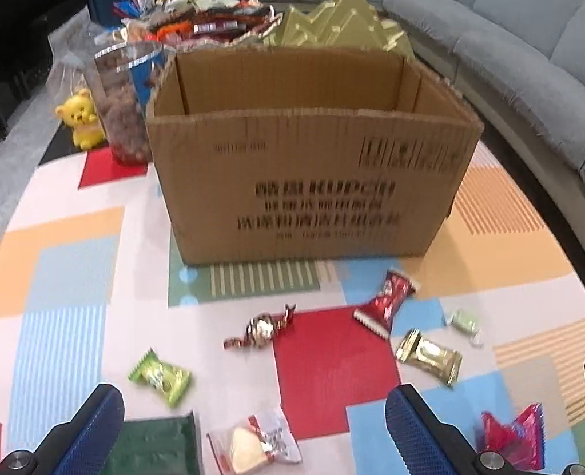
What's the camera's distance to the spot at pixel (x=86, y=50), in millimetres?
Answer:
Around 456 mm.
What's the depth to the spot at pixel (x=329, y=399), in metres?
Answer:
Around 0.243 m.
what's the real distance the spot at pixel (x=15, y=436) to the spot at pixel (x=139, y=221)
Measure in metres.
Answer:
Around 0.252 m.
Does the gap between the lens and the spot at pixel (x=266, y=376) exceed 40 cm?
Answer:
No.
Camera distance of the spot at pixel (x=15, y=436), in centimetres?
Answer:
Around 19.1 cm.
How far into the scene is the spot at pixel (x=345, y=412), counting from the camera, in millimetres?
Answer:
Around 236 mm.
